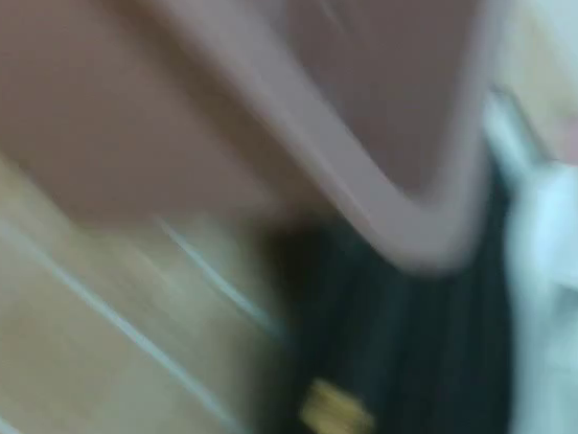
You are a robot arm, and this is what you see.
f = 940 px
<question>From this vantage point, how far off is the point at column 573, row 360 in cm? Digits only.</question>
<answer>47.3</answer>
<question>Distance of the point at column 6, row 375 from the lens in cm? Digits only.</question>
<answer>21.1</answer>
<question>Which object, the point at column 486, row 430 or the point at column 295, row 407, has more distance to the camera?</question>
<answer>point at column 486, row 430</answer>
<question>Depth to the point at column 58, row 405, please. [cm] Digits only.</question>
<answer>22.0</answer>
